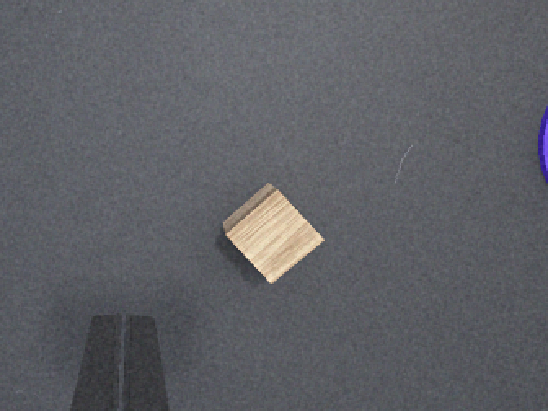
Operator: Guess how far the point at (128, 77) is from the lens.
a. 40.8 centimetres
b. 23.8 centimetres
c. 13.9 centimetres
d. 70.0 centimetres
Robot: b.
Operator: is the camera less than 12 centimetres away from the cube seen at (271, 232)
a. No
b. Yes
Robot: a.
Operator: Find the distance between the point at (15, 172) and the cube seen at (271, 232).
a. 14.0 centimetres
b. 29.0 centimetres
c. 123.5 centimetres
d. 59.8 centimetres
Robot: a.
